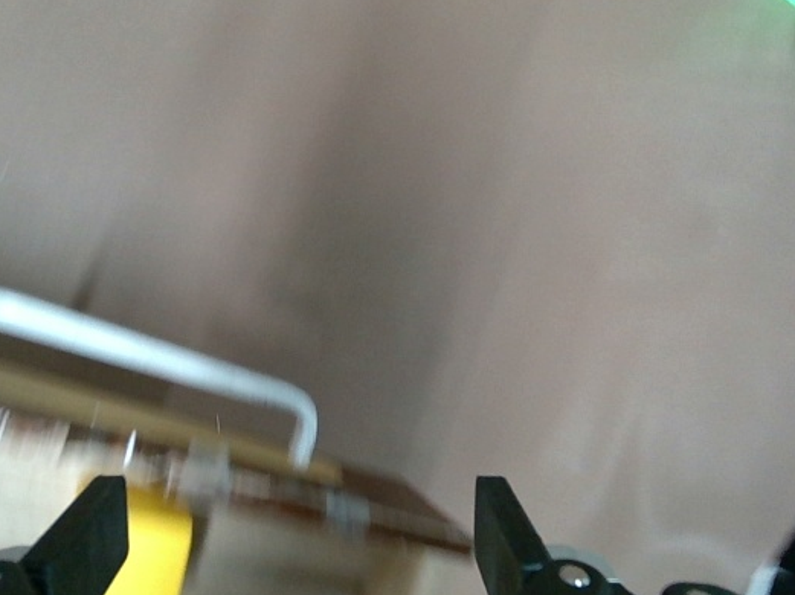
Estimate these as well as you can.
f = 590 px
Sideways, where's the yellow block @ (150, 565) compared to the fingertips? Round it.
Left by 3 in.
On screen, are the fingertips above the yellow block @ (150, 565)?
Yes.
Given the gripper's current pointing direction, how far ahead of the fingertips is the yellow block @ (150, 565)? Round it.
4 in.
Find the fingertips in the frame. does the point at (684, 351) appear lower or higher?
Higher.
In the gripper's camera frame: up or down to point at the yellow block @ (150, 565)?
Down.
